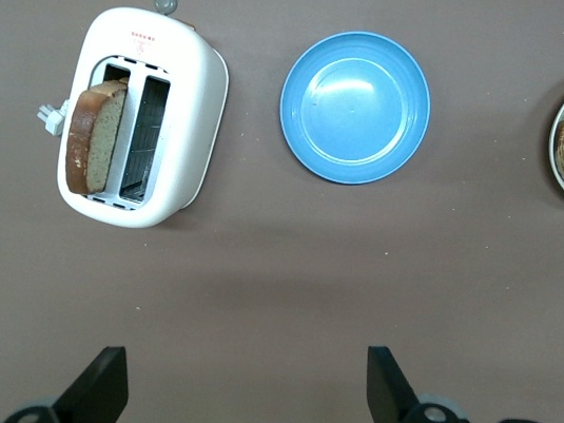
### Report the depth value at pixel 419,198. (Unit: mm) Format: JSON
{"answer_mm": 587}

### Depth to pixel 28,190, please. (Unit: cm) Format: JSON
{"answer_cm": 58.2}

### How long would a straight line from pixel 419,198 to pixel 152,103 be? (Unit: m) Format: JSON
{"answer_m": 0.381}

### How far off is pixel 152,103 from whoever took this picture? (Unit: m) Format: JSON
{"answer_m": 0.449}

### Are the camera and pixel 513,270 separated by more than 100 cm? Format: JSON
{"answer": false}

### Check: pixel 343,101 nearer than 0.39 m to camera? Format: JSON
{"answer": false}

